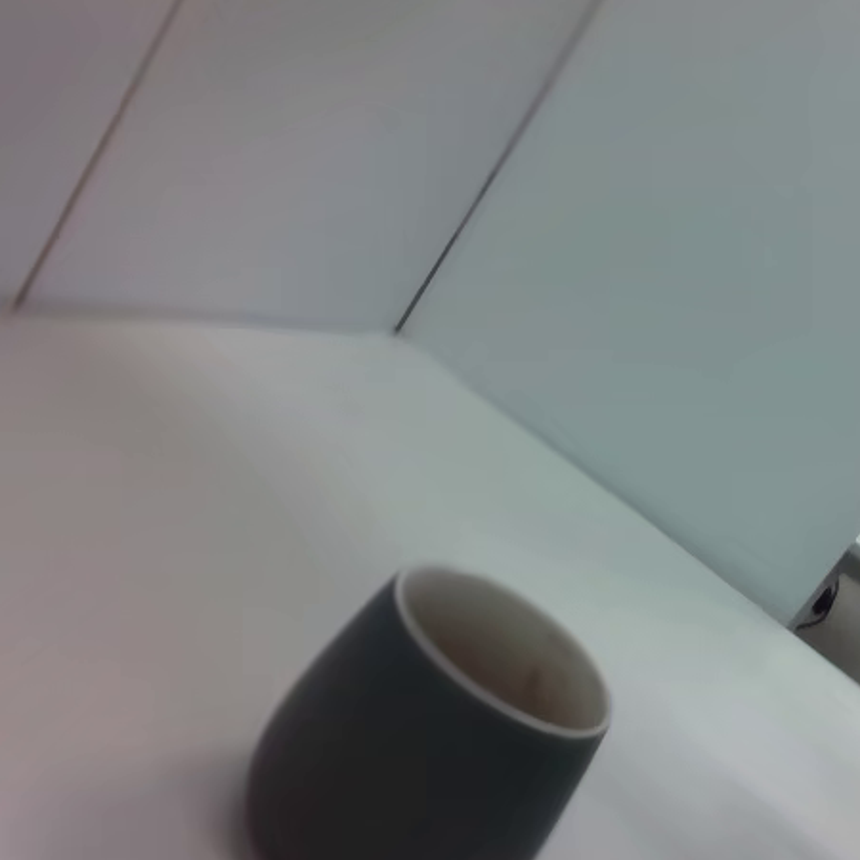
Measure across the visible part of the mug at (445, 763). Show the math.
Actual span ≈ 8.6 cm
Opposite edges: (298, 681), (555, 825)
Span in pixels = √((555 - 298)² + (825 - 681)²) = 295 px
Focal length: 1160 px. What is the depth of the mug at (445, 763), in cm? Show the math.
Depth = focal length × actual span / span in pixels = 1160 × 8.6 / 295 = 33.8 cm
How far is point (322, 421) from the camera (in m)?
0.687
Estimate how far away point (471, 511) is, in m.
0.698
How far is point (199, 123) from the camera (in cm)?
59.5
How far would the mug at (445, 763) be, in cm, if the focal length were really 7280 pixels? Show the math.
Depth = focal length × actual span / span in pixels = 7280 × 8.6 / 295 = 212.2 cm
